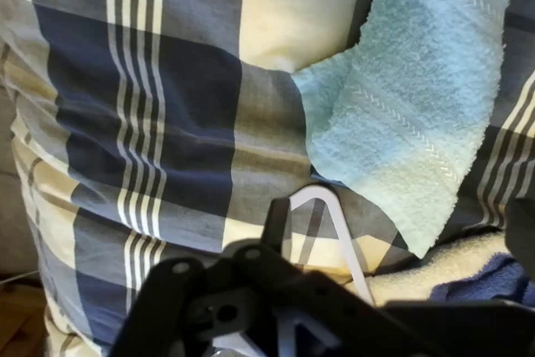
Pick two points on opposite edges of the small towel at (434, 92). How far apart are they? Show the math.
Actual size ≈ 10.8 cm
Edge pixels: (341, 52), (490, 117)
Size in pixels = √((490 - 341)² + (117 - 52)²) = 163 px
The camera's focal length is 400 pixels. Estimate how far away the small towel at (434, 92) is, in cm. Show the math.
Distance = focal length × actual size / size in pixels = 400 × 10.8 / 163 = 26.5 cm
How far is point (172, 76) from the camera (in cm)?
30.1
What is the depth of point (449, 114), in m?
0.265
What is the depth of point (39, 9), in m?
0.287
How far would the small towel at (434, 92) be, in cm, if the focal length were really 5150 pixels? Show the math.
Distance = focal length × actual size / size in pixels = 5150 × 10.8 / 163 = 341.2 cm
